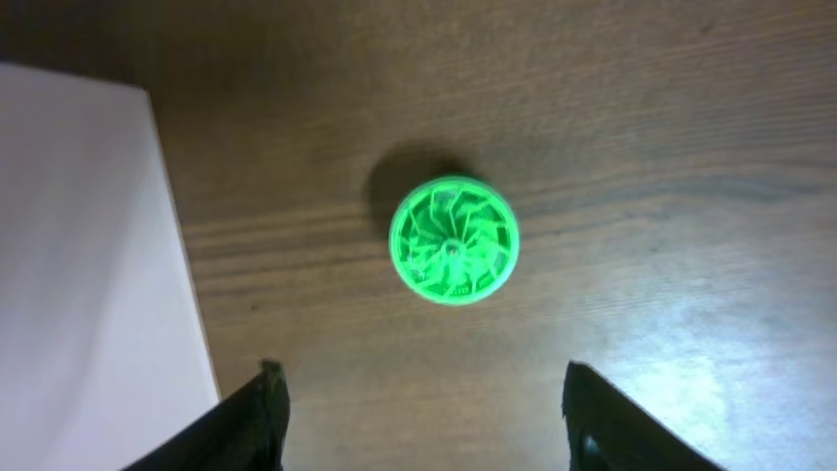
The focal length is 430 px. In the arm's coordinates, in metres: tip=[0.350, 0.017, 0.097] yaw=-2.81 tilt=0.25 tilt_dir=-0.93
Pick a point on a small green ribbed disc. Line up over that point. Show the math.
Small green ribbed disc: at (454, 233)
Where the gripper would land: (430, 283)
Offset right in the picture: about 0.009 m
Offset up in the picture: about 0.020 m
Picture right, in the arm's axes = (cos(yaw), sin(yaw)) = (cos(-2.81), sin(-2.81)) = (-0.946, -0.326)
Picture up, in the arm's axes = (-sin(yaw), cos(yaw)) = (0.326, -0.946)
Move = offset right * picture right + offset up * picture up = 0.009 * (-0.946, -0.326) + 0.020 * (0.326, -0.946) = (-0.002, -0.022) m
Target = tip + move = (0.350, 0.017) + (-0.002, -0.022) = (0.348, -0.005) m
Length of the move = sqrt((-0.002)^2 + (-0.022)^2) = 0.022 m
Lined up before the move (within 0.02 m)? 0.022 >= 0.02, so no
